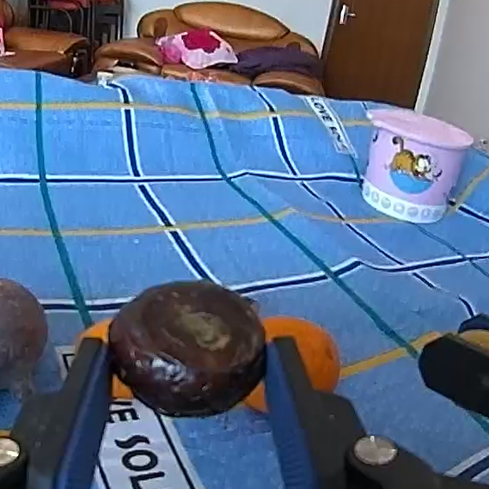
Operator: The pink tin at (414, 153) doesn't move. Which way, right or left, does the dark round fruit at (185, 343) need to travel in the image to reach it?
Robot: right
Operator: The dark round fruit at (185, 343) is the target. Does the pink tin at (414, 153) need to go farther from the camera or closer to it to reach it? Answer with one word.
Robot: closer
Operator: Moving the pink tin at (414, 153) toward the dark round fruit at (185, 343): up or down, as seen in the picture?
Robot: down
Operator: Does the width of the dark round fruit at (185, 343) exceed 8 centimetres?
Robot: no
